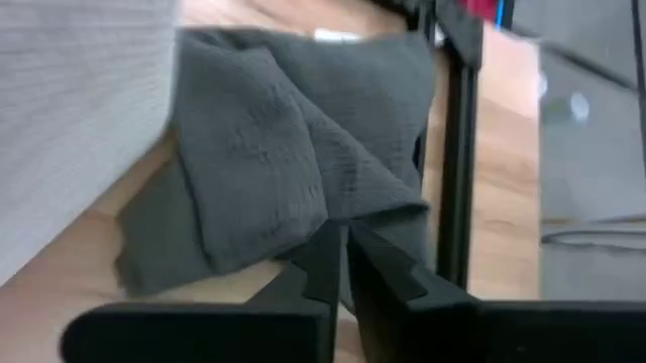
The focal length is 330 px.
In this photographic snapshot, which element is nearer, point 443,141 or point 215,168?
point 215,168

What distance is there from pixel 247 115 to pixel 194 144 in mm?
39

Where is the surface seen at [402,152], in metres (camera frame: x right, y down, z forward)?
(0.064, -0.024, 0.260)

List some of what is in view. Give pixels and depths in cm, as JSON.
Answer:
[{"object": "grey cloth", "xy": [293, 172], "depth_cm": 21.3}]

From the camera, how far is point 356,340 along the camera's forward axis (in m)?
0.255

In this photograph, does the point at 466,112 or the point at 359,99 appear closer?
the point at 359,99

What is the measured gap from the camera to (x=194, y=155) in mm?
210

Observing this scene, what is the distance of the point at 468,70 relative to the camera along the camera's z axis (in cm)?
32.9

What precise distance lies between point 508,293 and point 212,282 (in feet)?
0.864

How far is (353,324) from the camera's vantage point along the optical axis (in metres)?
0.256

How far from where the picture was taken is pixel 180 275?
0.662 ft

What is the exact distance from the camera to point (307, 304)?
5.7 centimetres

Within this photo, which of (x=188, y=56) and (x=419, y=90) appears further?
(x=419, y=90)

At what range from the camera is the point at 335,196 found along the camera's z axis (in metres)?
0.224

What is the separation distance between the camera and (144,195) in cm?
21.1

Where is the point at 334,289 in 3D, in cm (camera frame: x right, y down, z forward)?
(0.3, 2.1, 6.4)

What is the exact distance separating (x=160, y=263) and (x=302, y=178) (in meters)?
0.101

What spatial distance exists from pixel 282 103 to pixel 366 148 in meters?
0.074
